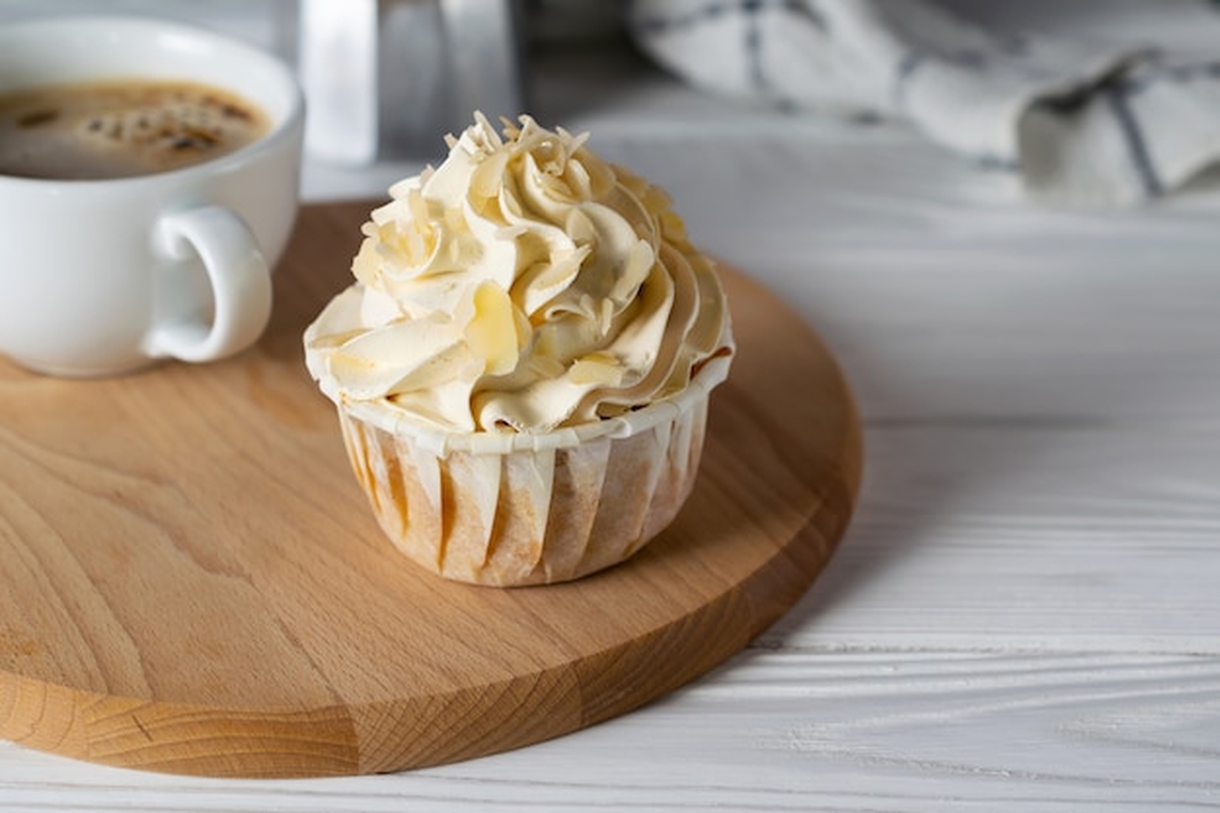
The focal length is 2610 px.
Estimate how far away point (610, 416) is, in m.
0.47
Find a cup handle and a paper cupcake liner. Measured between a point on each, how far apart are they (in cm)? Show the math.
Cup handle: pixel (225, 281), depth: about 51.2 cm
Paper cupcake liner: pixel (531, 488), depth: about 46.6 cm
Offset in the image plane: about 7.3 cm
Depth offset = 51.2 - 46.6 = 4.6 cm
Distance = sqrt(offset in the image plane^2 + depth offset^2) = sqrt(7.3^2 + 4.6^2) = 8.6 cm
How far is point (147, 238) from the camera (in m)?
0.52
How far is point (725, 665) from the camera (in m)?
0.48
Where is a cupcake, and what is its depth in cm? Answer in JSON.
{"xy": [523, 361], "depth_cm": 45.7}
